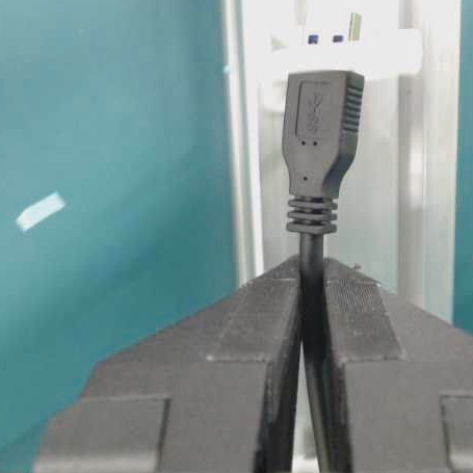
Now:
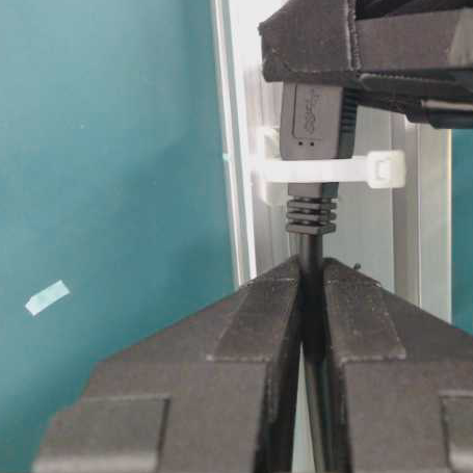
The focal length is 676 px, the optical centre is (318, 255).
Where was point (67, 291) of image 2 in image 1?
[62, 204]
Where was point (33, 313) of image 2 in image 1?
[24, 229]
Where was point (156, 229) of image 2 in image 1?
[154, 144]
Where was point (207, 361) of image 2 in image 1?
on the gripper
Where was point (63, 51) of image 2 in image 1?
out of view
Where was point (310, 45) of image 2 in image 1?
out of view
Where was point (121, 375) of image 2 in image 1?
on the gripper
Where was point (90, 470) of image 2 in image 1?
on the gripper
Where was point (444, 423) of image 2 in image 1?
on the gripper
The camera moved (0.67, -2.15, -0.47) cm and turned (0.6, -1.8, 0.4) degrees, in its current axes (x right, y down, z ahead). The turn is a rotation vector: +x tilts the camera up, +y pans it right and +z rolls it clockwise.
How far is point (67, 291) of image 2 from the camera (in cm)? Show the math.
Same point in image 1: (62, 204)
Lens distortion: small
Without the rotation = (62, 204) rotated by (-0.6, 1.8, -0.4) degrees = (86, 213)
Shift in y = 213 - 291 = -78 px
Pixels from centre = 213 - 255 = -42 px
Depth = (focal length * move down - pixels from centre * move ahead) / shift = (676 * (-2.15) - (-42) * (-0.47)) / (-78) = (-1453.4 - 19.74) / (-78) = -1473.14 / (-78) = 18.9 cm
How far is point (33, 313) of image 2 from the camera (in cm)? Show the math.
Same point in image 1: (24, 229)
Lens distortion: small
Without the rotation = (24, 229) rotated by (-0.6, 1.8, -0.4) degrees = (49, 238)
Shift in y = 238 - 313 = -75 px
Pixels from centre = 238 - 255 = -17 px
Depth = (focal length * move down - pixels from centre * move ahead) / shift = (676 * (-2.15) - (-17) * (-0.47)) / (-75) = (-1453.4 - 7.99) / (-75) = -1461.39 / (-75) = 19.5 cm
